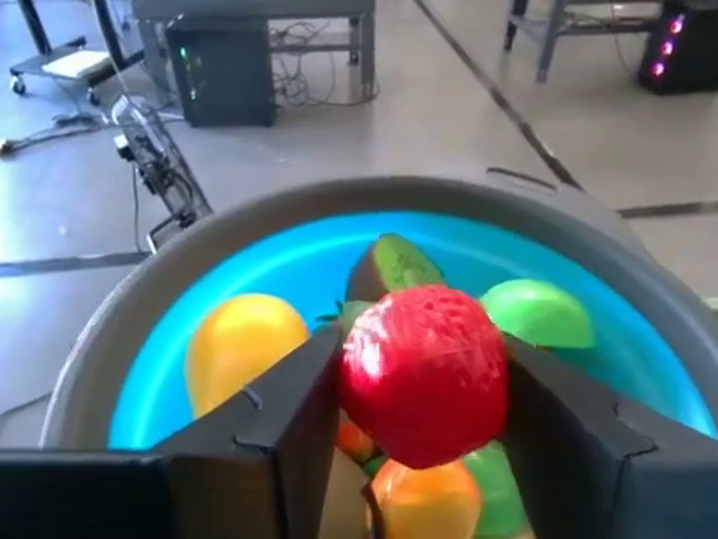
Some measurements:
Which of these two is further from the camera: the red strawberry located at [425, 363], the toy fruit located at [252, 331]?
The toy fruit
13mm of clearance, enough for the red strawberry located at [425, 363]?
No
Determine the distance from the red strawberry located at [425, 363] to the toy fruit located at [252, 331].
~87mm
